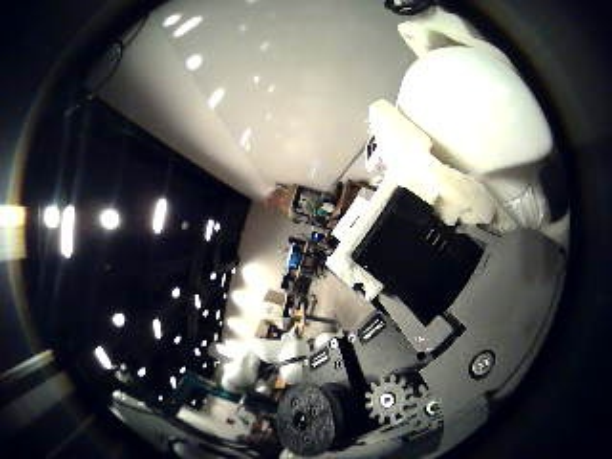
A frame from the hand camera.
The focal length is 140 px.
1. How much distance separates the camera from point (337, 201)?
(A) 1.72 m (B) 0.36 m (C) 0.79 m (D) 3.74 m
(A) 1.72 m
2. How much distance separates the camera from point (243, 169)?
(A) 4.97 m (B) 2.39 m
(B) 2.39 m
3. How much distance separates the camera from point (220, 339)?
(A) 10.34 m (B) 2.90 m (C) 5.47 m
(C) 5.47 m
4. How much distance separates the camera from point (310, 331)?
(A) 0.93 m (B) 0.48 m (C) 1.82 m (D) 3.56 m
(D) 3.56 m
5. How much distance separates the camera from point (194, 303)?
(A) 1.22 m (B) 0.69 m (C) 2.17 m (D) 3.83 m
(D) 3.83 m
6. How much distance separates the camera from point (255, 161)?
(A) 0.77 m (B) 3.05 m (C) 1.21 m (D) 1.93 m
(D) 1.93 m
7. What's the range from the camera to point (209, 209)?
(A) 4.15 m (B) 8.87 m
(A) 4.15 m
